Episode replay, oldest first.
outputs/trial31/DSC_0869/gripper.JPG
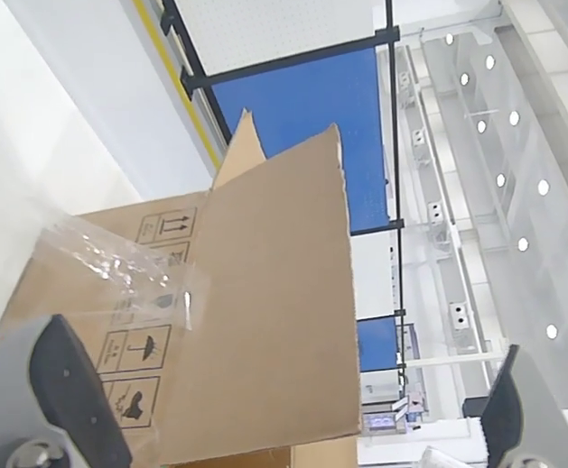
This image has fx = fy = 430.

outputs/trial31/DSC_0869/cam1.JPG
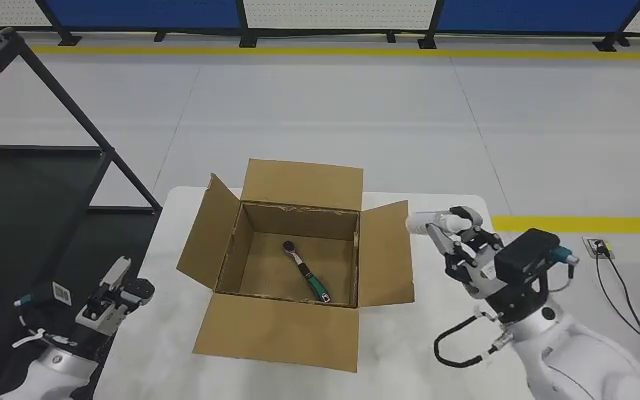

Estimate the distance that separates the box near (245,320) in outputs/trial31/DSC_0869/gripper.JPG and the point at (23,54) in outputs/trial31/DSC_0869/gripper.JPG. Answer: 346mm
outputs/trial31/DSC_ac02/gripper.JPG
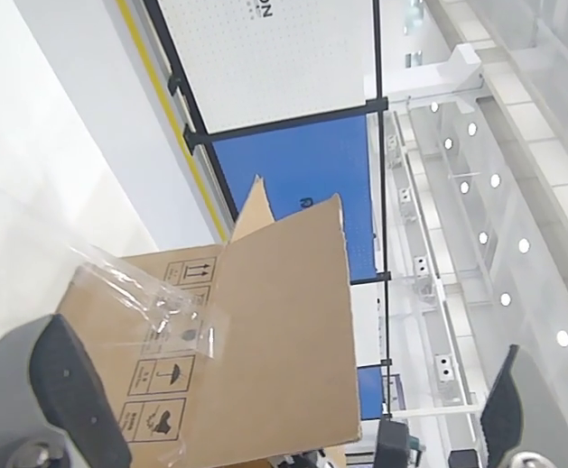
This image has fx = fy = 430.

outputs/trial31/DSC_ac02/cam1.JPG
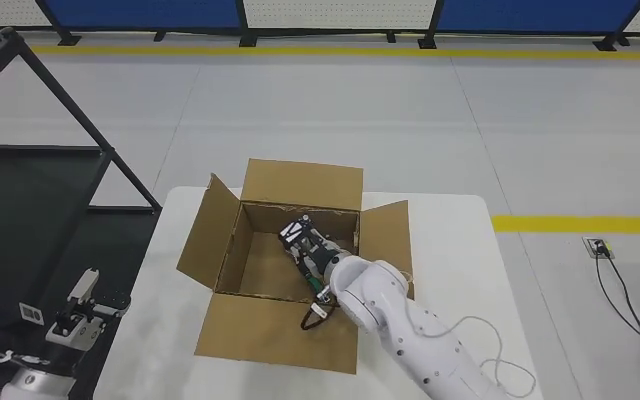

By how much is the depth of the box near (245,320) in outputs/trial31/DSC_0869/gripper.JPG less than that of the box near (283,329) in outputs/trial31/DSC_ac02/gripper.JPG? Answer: 52mm
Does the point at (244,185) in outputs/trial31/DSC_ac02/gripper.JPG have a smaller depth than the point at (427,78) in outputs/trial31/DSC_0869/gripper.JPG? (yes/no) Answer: Yes
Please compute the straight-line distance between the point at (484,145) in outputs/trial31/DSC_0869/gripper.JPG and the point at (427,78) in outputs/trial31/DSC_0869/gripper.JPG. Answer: 1535mm
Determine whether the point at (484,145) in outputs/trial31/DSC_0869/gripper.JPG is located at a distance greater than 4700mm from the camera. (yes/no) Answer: Yes
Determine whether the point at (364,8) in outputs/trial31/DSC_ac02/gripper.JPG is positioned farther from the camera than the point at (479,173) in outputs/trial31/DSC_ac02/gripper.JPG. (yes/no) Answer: No
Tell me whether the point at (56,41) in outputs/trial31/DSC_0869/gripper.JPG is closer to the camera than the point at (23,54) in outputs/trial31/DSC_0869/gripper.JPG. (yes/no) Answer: No
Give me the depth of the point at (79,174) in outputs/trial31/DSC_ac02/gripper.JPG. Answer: 483mm
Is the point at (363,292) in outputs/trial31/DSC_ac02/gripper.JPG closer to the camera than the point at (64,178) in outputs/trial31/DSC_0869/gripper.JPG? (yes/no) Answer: No
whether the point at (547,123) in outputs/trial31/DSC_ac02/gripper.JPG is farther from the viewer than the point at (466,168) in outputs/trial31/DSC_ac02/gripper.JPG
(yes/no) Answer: No
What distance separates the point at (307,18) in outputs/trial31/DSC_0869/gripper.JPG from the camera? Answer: 2356mm
